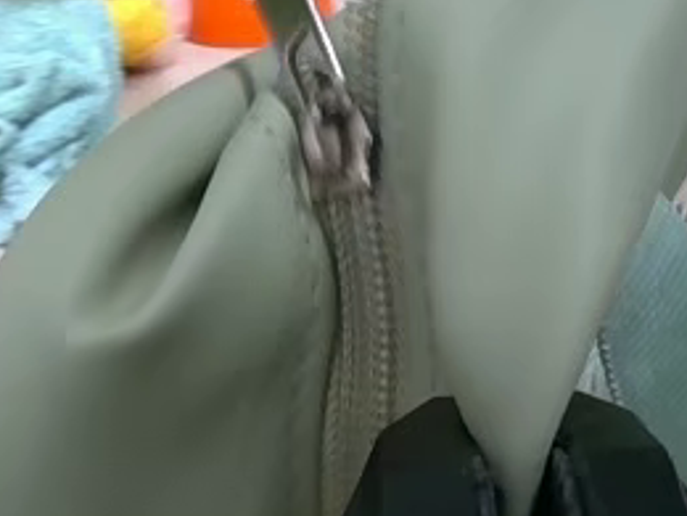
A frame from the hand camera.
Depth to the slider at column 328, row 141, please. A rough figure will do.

Roughly 11 centimeters.

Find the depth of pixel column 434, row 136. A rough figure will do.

Roughly 10 centimeters.

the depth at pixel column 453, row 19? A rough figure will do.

Roughly 10 centimeters.

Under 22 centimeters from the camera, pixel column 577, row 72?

Yep.

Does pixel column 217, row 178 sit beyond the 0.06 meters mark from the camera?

Yep.

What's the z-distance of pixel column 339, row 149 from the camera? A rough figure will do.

Roughly 11 centimeters.

